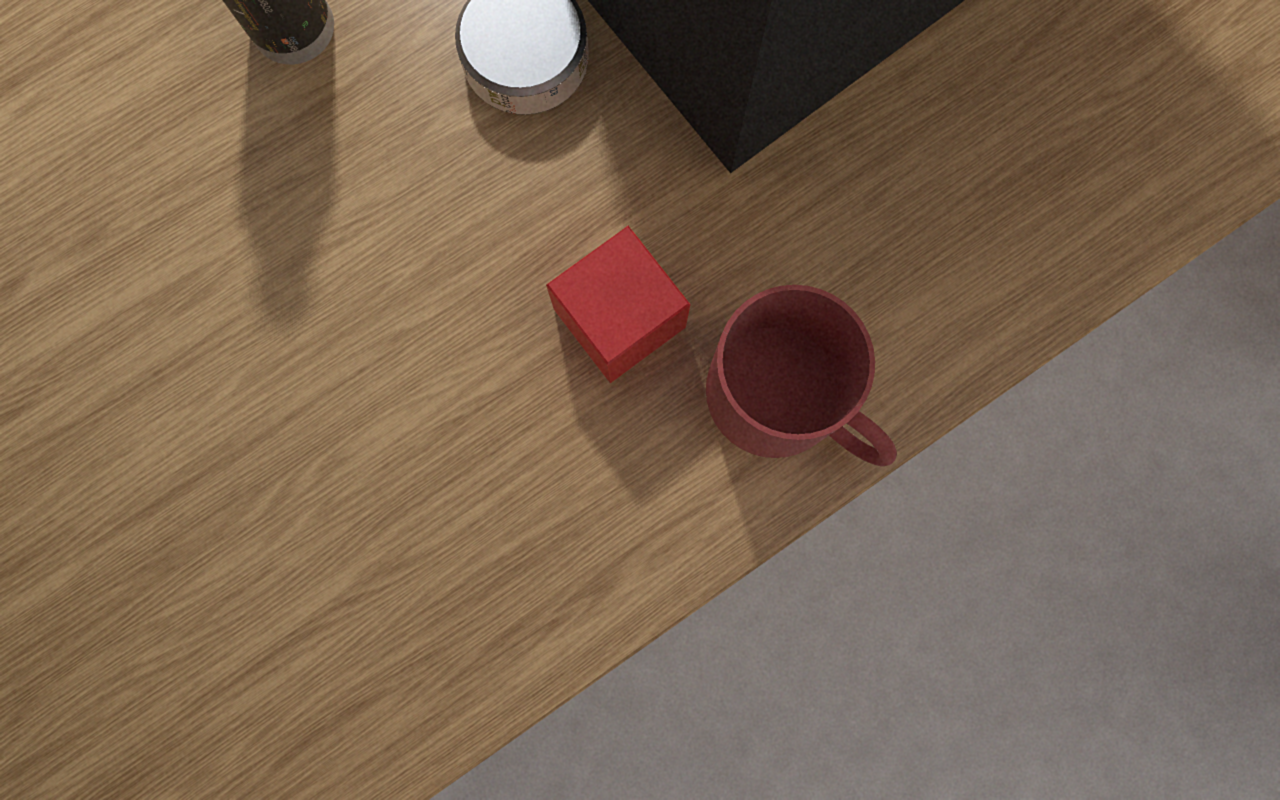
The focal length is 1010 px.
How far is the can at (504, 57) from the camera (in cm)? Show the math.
True size ≈ 8.2 cm
Endpoints: (459, 57), (587, 57)
Size in the image = 587 − 459 = 128 px
Distance from the camera = focal length × true size / size in the image = 1010 × 8.2 / 128 = 64.7 cm
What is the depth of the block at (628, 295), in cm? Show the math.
True size ≈ 6.5 cm
Endpoints: (575, 336), (663, 270)
Size in the image = √((663 − 575)² + (336 − 270)²) = 110 px
Distance from the camera = focal length × true size / size in the image = 1010 × 6.5 / 110 = 59.7 cm
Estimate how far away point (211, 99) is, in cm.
67.9
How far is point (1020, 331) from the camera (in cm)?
65.5
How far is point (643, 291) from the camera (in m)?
0.595
